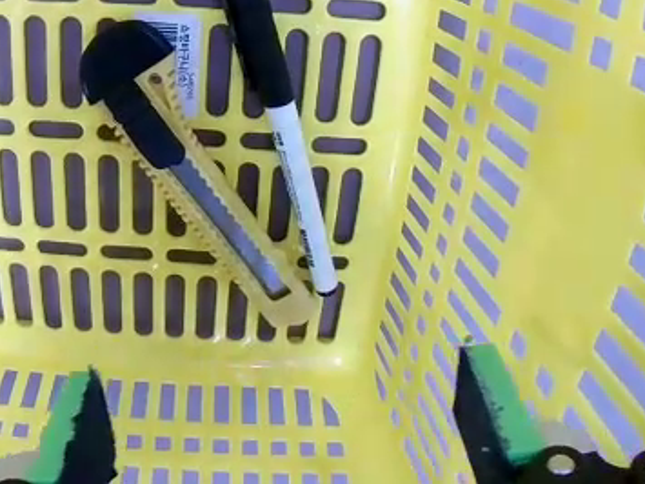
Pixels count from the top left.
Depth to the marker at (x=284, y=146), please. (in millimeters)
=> 237
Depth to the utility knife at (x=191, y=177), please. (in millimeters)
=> 239
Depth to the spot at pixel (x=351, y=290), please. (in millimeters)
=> 290
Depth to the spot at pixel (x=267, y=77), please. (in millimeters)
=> 220
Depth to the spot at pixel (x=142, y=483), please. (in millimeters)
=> 244
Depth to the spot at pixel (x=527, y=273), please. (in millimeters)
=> 176
